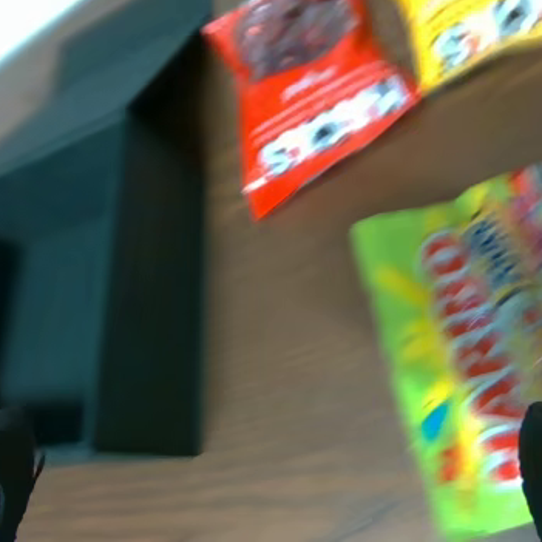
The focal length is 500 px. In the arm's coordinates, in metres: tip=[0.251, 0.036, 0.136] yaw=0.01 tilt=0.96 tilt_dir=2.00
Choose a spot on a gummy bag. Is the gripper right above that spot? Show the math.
Gummy bag: at (326, 94)
Going straight down, the gripper lands at: (439, 466)
Offset right in the image ≈ -0.031 m
Offset up in the image ≈ 0.189 m
Image right, in the arm's axes = (cos(yaw), sin(yaw)) = (cos(0.01), sin(0.01)) = (1.000, 0.010)
Image up, in the arm's axes = (-sin(yaw), cos(yaw)) = (-0.010, 1.000)
Move = offset right × image right + offset up × image up = -0.031 × (1.000, 0.010) + 0.189 × (-0.010, 1.000) = (-0.033, 0.189) m
Goal = tip + move = (0.251, 0.036) + (-0.033, 0.189) = (0.218, 0.225) m
Length of the move = √((-0.033)² + 0.189²) = 0.192 m
Lined up (within 0.02 m)? 0.192 ≥ 0.02, so no
